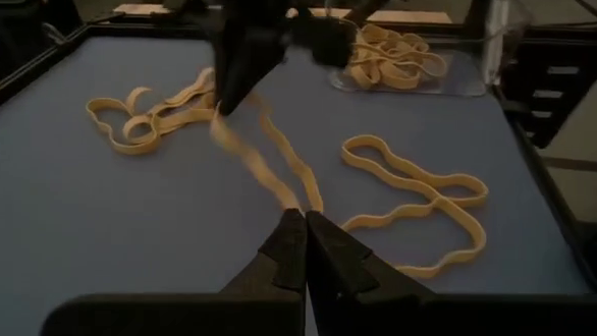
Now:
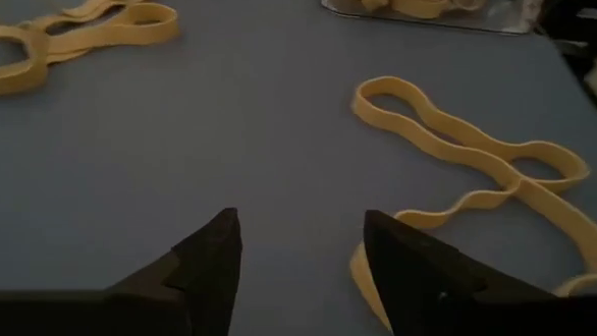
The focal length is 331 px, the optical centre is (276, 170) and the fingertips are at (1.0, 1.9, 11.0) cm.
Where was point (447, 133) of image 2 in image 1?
[403, 171]
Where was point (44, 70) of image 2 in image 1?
[159, 139]
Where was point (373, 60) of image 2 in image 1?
[361, 122]
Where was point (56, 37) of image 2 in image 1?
[164, 118]
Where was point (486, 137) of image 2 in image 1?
[423, 173]
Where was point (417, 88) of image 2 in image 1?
[383, 141]
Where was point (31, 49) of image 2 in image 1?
[153, 128]
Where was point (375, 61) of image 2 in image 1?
[362, 123]
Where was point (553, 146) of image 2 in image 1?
[468, 176]
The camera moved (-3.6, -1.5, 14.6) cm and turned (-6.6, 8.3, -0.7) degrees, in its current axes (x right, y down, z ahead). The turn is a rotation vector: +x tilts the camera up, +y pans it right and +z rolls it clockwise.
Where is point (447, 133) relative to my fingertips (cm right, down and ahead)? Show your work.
Match in image 1: (403, 171)
Lens distortion: small
With the camera's turn undone = (403, 171) rotated by (6.6, -8.3, 0.7) degrees = (351, 135)
Parallax in x = 351 − 447 = -96 px
Pixels from centre = 351 − 276 = 75 px
Depth = (focal length × move right − pixels from centre × move ahead) ÷ parallax = (331 × (-3.6) − 75 × 14.6) ÷ (-96) = (-1191.6 − 1095) ÷ (-96) = -2286.6 ÷ (-96) = 23.8 cm
Right of the camera ≈ 12.4 cm
Down from the camera ≈ -2.7 cm
From the fingertips = (right, down, depth) − fingertips = (12.4, -2.7, 23.8) − (1.0, 1.9, 11.0) = (11.4, -4.6, 12.8) cm
Between the fingers? no
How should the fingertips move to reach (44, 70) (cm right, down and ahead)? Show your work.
Match in image 1: (159, 139)
Lens distortion: small
With the camera's turn undone = (159, 139) rotated by (6.6, -8.3, 0.7) degrees = (100, 95)
Parallax in x = 100 − 44 = 56 px
Pixels from centre = 100 − 276 = -176 px
Depth = (focal length × move right − pixels from centre × move ahead) ÷ parallax = (331 × (-3.6) − (-176) × 14.6) ÷ 56 = (-1191.6 − (-2569.6)) ÷ 56 = 1378 ÷ 56 = 24.6 cm
Right of the camera ≈ -17.5 cm
Down from the camera ≈ -7.5 cm
From the fingertips = (right, down, depth) − fingertips = (-17.5, -7.5, 24.6) − (1.0, 1.9, 11.0) = (-18.5, -9.4, 13.6) cm
Between the fingers? no
